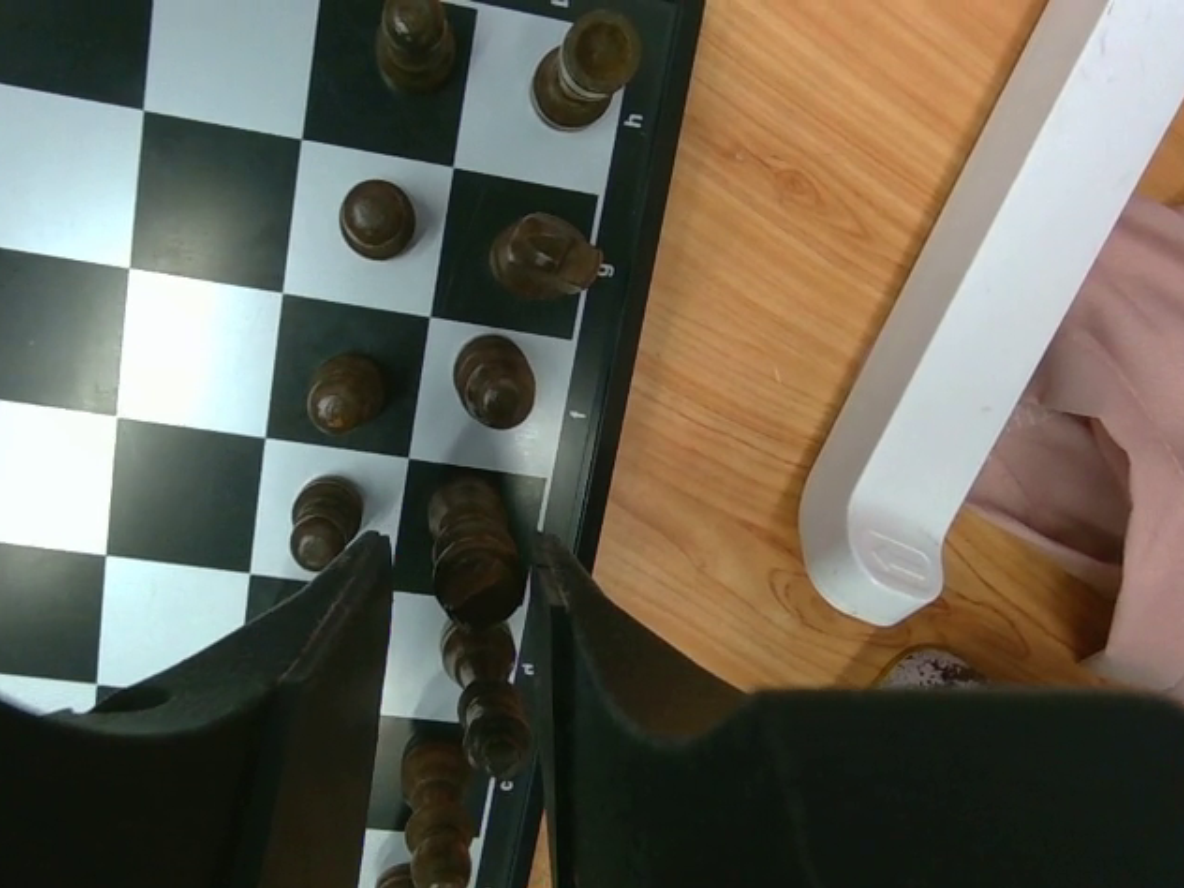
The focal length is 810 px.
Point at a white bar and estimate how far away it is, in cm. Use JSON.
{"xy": [1115, 55], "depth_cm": 17.2}
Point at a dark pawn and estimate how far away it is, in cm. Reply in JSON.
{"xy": [375, 210], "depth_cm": 14.3}
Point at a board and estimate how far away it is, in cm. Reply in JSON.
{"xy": [40, 285], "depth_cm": 16.5}
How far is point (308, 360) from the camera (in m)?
0.174
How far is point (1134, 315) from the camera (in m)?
0.193
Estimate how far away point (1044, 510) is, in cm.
21.1
